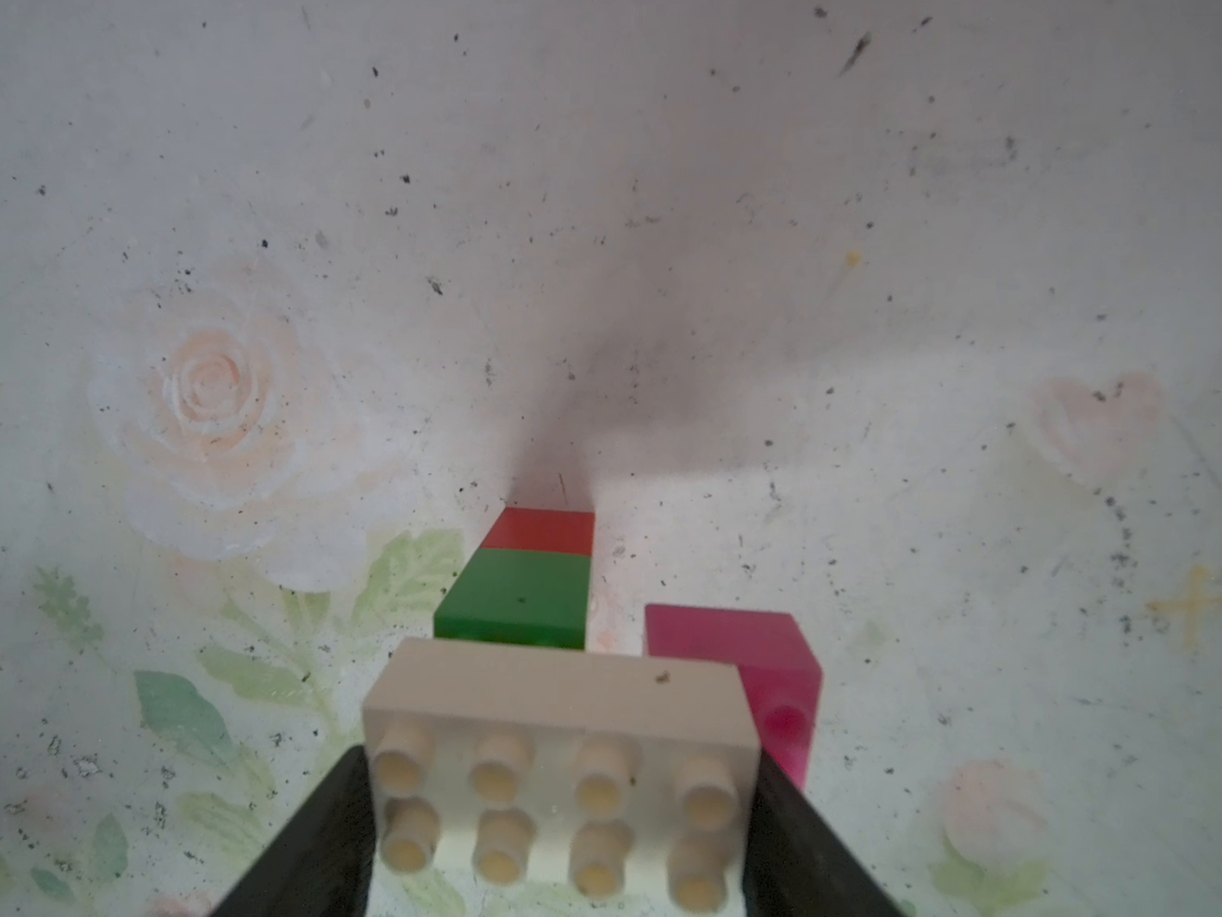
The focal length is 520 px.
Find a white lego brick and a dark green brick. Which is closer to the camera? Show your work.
White lego brick: at (541, 739), depth ≈ 8.1 cm
Dark green brick: at (516, 599), depth ≈ 11.8 cm
Depths: 8.1 < 11.8
Closer to the camera: white lego brick
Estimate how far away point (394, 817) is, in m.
0.087
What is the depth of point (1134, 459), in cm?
16.0
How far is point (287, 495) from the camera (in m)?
0.190
